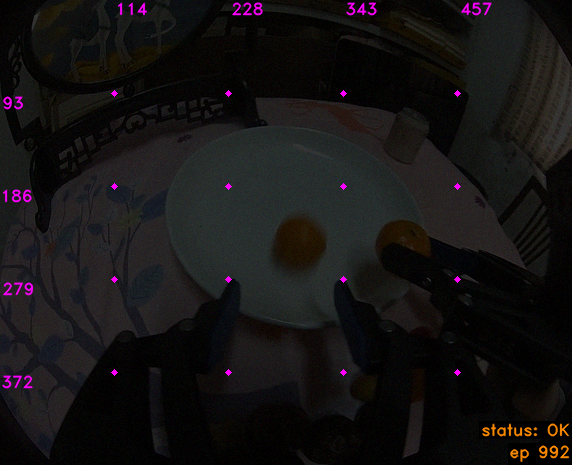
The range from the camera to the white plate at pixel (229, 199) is 22.1 cm.
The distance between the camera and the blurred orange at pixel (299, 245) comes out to 16.2 cm.
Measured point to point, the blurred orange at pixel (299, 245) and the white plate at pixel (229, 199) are 9.9 cm apart.
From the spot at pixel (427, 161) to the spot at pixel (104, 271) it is 53.6 cm.
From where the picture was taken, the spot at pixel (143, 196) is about 21.2 cm away.
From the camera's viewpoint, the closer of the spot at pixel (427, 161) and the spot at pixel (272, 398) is the spot at pixel (272, 398).
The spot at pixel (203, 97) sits 29.0 cm from the camera.
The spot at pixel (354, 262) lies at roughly 19.3 cm from the camera.
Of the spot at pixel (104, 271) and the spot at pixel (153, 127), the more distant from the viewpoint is the spot at pixel (153, 127).
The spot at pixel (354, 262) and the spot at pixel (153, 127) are 38.5 cm apart.
